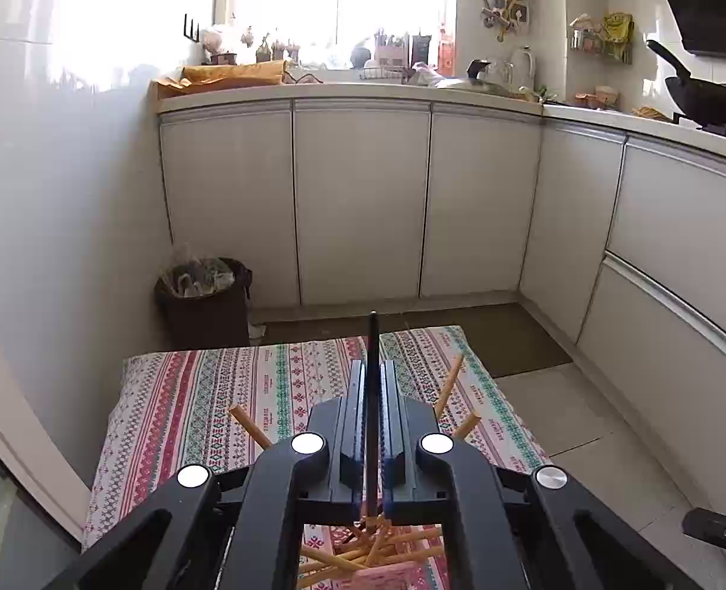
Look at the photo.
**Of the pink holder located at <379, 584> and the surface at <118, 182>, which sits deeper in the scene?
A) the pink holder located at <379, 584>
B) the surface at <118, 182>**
B) the surface at <118, 182>

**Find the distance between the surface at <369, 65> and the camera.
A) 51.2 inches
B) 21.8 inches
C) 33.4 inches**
A) 51.2 inches

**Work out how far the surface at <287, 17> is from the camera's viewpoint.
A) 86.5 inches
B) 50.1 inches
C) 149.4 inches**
B) 50.1 inches

